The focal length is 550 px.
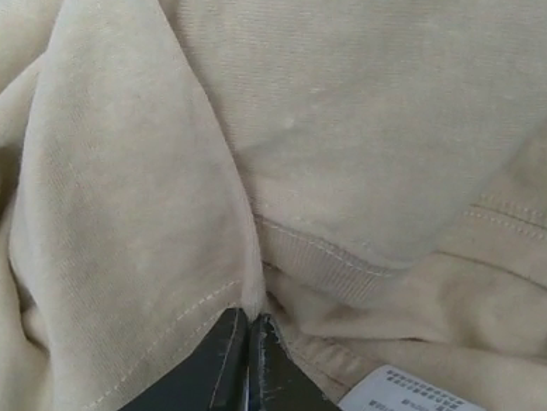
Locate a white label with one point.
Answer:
(412, 401)

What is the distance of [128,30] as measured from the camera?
12.4 centimetres

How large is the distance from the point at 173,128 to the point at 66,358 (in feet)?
0.21

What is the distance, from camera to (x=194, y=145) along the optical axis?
0.13m

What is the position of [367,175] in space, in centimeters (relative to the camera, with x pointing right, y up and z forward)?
(2.2, 0.7, 13.0)

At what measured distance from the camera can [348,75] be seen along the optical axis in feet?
0.39

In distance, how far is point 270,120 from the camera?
0.415ft

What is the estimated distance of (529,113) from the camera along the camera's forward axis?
0.12 m

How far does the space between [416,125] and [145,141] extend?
6.3cm

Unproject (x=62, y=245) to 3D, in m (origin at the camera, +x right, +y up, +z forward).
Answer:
(-0.051, -0.010, 0.134)

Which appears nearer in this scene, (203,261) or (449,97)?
(449,97)

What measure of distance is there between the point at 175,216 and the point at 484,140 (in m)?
0.08

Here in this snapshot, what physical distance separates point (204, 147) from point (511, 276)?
0.10 metres

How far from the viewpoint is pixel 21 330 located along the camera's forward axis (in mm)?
155

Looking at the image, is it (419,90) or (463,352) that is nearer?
(419,90)

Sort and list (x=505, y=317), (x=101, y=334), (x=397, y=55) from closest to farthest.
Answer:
1. (x=397, y=55)
2. (x=101, y=334)
3. (x=505, y=317)

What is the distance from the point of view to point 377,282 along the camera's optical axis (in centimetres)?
14.5

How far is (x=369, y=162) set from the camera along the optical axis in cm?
12.8
